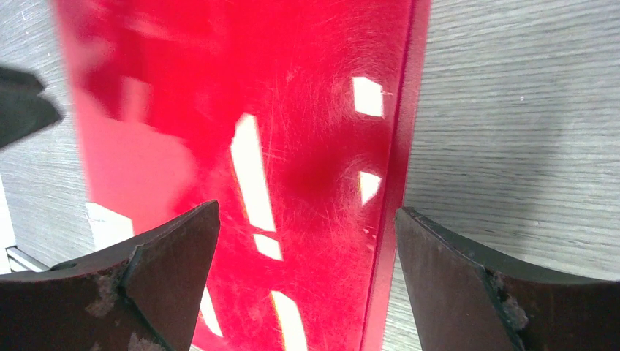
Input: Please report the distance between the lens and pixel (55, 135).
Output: It's about 36.6 cm away.
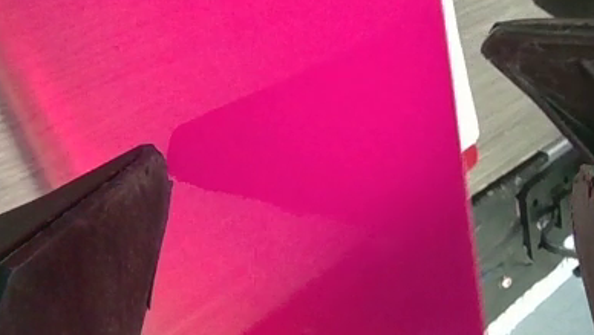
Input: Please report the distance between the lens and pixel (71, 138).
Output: It's about 29.9 cm away.
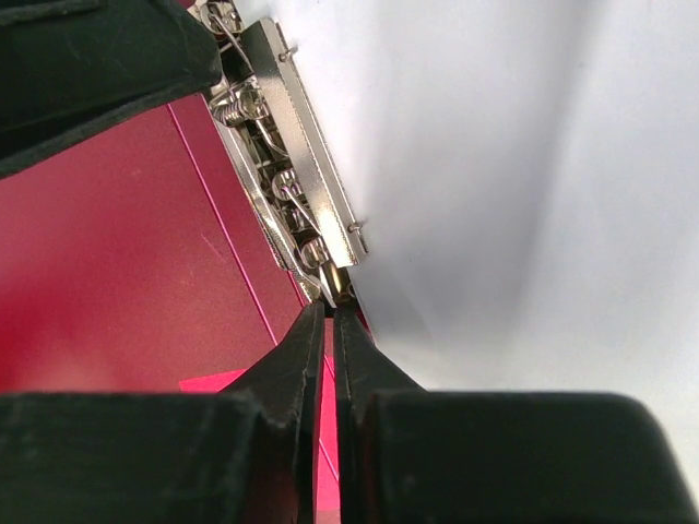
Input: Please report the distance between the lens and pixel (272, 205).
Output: It's about 14.2 cm away.
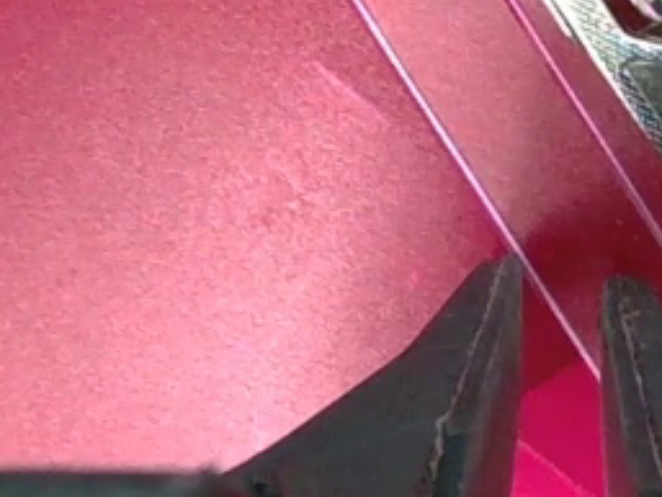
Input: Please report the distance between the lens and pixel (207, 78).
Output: It's about 16.5 cm away.
